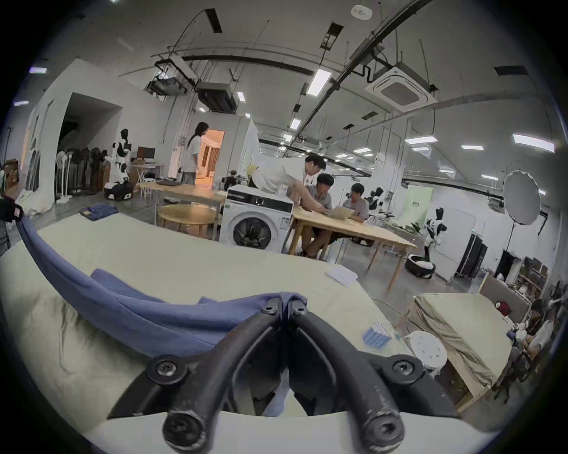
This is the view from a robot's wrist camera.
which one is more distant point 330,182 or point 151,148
Point 151,148.
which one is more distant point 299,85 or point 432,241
Point 299,85.
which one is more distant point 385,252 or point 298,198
Point 385,252.
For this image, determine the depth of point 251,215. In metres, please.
1.40 meters.
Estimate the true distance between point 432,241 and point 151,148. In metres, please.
7.89 meters.
